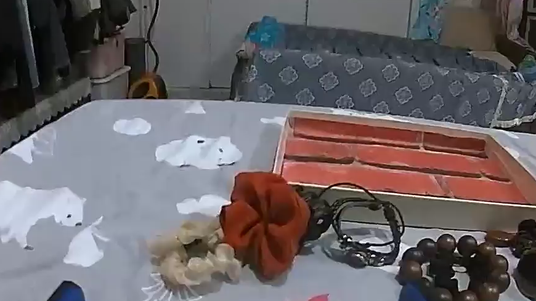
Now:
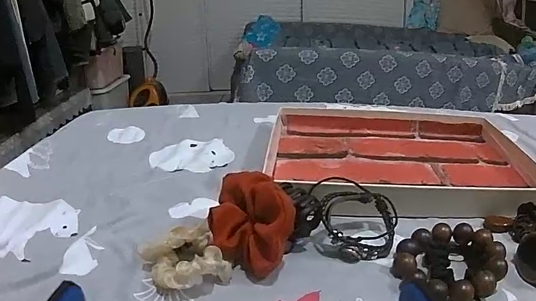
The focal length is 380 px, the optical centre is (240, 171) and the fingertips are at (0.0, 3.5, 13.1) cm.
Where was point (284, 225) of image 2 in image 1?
[297, 227]
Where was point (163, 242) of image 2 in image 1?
[174, 237]
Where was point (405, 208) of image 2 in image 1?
[410, 217]
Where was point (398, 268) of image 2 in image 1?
[404, 275]
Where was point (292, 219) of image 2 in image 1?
[306, 222]
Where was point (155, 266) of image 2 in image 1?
[164, 260]
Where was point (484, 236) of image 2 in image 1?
[488, 249]
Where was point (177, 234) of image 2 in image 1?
[188, 229]
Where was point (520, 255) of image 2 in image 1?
[521, 270]
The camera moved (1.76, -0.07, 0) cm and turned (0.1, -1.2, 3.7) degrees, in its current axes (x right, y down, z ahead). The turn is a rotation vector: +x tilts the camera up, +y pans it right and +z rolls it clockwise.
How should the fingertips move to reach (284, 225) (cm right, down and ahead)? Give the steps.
Same point in image 1: (297, 227)
Lens distortion: small
Without the rotation = (297, 227) rotated by (-0.1, 1.2, -3.7) degrees = (309, 224)
Disparity in x = 309 - 284 = 25 px
Pixels from centre = 309 - 240 = 69 px
Depth = (focal length × move right - pixels from centre × move ahead) / disparity = (380 × 1.76 - 69 × 0) / 25 = (668.8 - 0) / 25 = 668.8 / 25 = 26.8 cm
Right of the camera = (x - centre x) × depth / focal length = (284 - 240) × 26.8 / 380 = 3.1 cm
Down from the camera = (y - centre y) × depth / focal length = (225 - 171) × 26.8 / 380 = 3.8 cm
Offset = (right, down, depth) - fingertips = (3.1, 3.8, 26.8) - (0.0, 3.5, 13.1) = (3.1, 0.3, 13.7) cm
Between the fingers? no
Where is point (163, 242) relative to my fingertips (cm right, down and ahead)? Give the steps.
Same point in image 1: (174, 237)
Lens distortion: small
Without the rotation = (174, 237) rotated by (-0.1, 1.2, -3.7) degrees = (187, 241)
Disparity in x = 187 - 163 = 24 px
Pixels from centre = 187 - 240 = -53 px
Depth = (focal length × move right - pixels from centre × move ahead) / disparity = (380 × 1.76 - (-53) × 0) / 24 = (668.8 - 0) / 24 = 668.8 / 24 = 27.9 cm
Right of the camera ≈ -5.8 cm
Down from the camera ≈ 5.3 cm
Offset = (right, down, depth) - fingertips = (-5.8, 5.3, 27.9) - (0.0, 3.5, 13.1) = (-5.8, 1.8, 14.8) cm
Between the fingers? no
